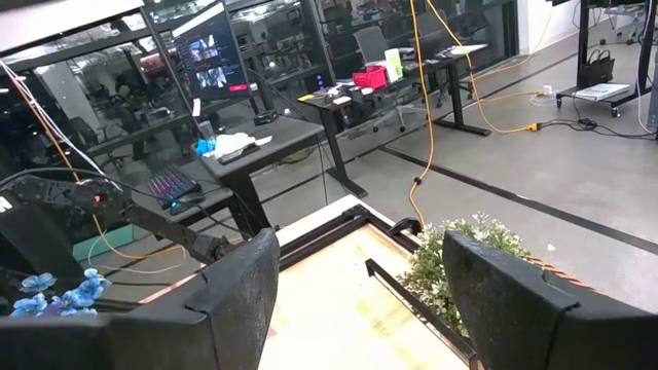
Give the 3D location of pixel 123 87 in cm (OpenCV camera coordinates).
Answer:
(-202.9, -93.2, 315.7)

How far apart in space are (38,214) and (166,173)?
6.921ft

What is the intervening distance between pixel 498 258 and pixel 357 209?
0.864m

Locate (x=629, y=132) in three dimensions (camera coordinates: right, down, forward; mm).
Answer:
(2298, -415, 2572)

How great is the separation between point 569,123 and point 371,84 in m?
1.888

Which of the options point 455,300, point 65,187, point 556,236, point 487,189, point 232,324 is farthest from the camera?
point 487,189

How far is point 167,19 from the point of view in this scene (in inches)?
123.29

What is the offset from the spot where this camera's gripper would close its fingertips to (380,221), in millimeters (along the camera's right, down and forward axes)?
(107, 76, 756)

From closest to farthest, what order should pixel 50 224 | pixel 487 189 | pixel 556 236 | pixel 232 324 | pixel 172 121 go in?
pixel 232 324 → pixel 556 236 → pixel 487 189 → pixel 50 224 → pixel 172 121

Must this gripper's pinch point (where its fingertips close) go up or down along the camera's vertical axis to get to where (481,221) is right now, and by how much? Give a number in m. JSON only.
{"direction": "down", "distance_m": 0.032}

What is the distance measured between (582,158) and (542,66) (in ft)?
9.181

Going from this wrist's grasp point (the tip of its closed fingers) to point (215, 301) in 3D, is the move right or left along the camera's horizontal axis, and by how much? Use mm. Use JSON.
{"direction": "left", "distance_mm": 33}

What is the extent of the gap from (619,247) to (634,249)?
0.058m

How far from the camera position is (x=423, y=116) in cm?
402.4

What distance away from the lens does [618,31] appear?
416.8 cm

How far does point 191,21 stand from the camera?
4.082 feet

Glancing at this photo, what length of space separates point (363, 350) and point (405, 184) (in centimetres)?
246.1

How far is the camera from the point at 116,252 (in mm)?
2913

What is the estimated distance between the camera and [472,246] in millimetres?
90

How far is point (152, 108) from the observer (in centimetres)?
330.3

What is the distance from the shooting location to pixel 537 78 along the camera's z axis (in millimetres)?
4207

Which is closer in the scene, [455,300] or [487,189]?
[455,300]

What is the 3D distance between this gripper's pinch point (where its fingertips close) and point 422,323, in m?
0.358

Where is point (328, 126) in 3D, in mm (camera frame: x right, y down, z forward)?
(-58, -476, 2729)

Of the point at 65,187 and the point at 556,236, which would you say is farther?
the point at 556,236

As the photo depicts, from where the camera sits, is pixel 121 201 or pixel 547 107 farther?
pixel 547 107

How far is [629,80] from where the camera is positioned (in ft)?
10.079
